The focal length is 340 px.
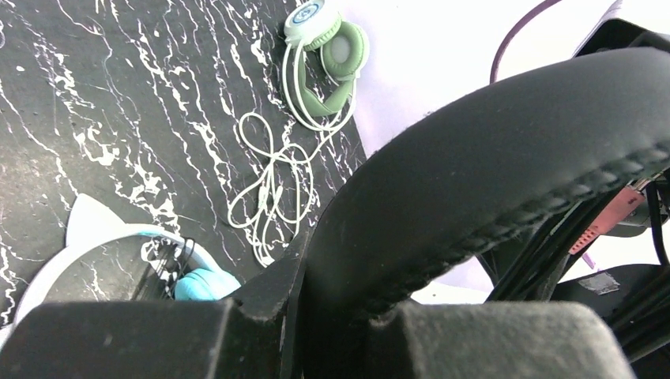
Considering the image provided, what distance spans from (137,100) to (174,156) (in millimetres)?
74

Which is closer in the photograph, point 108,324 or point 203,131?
point 108,324

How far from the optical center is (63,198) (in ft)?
1.058

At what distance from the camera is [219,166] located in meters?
0.470

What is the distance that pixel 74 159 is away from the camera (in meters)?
0.335

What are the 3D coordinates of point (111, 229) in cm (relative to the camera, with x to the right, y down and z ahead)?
(-21.5, 3.6, 33.3)

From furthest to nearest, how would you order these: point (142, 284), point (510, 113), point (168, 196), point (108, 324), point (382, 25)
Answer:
point (382, 25), point (168, 196), point (142, 284), point (510, 113), point (108, 324)

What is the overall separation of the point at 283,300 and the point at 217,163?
425mm

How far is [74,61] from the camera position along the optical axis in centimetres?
34.5

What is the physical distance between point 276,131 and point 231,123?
9.2 centimetres

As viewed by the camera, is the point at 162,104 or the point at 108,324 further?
the point at 162,104

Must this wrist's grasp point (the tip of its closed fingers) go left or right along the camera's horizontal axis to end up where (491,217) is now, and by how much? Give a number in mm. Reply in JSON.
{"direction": "right", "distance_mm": 29}

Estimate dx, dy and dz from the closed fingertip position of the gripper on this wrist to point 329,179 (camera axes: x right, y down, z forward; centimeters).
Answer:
(0.3, -4.4, 52.4)

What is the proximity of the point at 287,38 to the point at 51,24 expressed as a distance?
340 mm

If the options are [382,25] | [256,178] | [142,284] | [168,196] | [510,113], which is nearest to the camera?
[510,113]

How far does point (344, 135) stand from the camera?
29.05 inches

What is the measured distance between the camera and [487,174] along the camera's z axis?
58mm

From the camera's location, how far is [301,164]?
61.0 cm

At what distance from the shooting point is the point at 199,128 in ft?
1.486

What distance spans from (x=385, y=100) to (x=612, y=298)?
63.8 centimetres

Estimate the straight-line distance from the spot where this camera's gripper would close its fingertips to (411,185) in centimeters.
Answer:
8.7

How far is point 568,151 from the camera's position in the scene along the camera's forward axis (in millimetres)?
54

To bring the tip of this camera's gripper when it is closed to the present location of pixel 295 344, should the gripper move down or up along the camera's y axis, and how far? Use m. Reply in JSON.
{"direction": "down", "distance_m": 0.018}

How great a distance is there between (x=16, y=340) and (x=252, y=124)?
519 mm

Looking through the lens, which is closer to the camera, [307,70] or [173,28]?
[173,28]

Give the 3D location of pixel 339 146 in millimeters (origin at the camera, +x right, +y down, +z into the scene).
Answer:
(22, -97, 717)

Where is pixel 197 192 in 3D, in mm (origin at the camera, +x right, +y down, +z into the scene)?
(-169, -1, 439)
